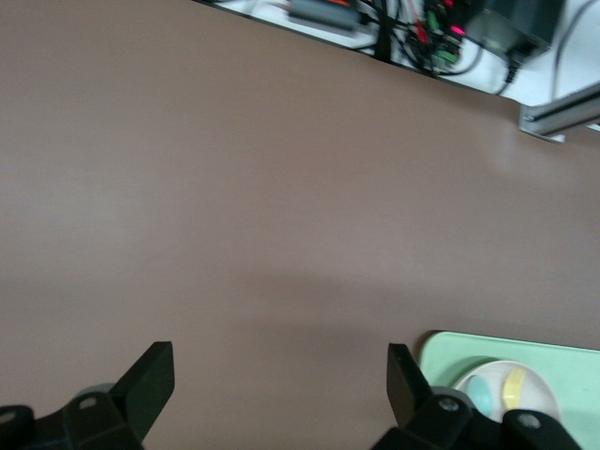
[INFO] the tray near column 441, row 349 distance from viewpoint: 484 millimeters.
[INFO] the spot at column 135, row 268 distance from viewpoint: 402 millimeters.
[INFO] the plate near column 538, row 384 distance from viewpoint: 507 millimeters.
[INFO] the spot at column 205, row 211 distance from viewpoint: 425 millimeters.
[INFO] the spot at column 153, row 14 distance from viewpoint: 424 millimeters.
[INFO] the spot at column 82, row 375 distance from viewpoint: 381 millimeters.
